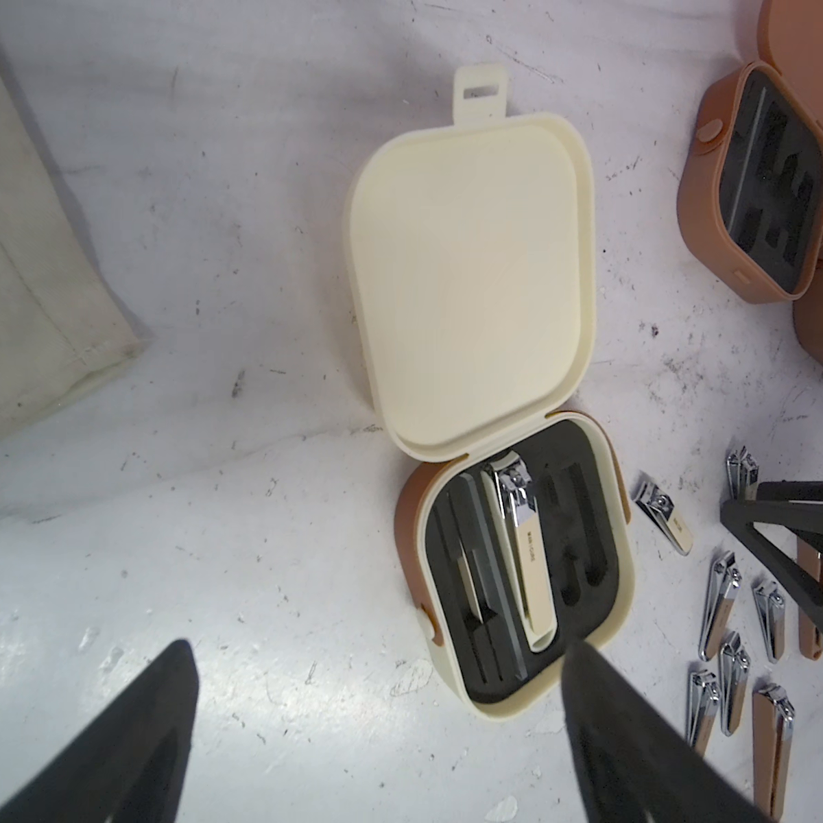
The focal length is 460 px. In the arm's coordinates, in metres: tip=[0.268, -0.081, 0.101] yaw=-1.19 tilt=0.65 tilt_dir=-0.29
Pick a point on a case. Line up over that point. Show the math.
Case: pixel (472, 198)
Spot straight below the gripper: (289, 554)
Gap right in the picture ≈ 0.059 m
Gap up in the picture ≈ 0.123 m
Picture right, in the arm's axes = (cos(yaw), sin(yaw)) = (cos(-1.19), sin(-1.19)) = (0.372, -0.928)
Picture up, in the arm's axes = (-sin(yaw), cos(yaw)) = (0.928, 0.372)
Move = gap right × picture right + gap up × picture up = 0.059 × (0.372, -0.928) + 0.123 × (0.928, 0.372) = (0.136, -0.009) m
New position = tip + move = (0.268, -0.081) + (0.136, -0.009) = (0.404, -0.090) m
Length of the move = √(0.136² + (-0.009)²) = 0.136 m
Lined up before moving (within 0.02 m)? 0.136 ≥ 0.02, so no
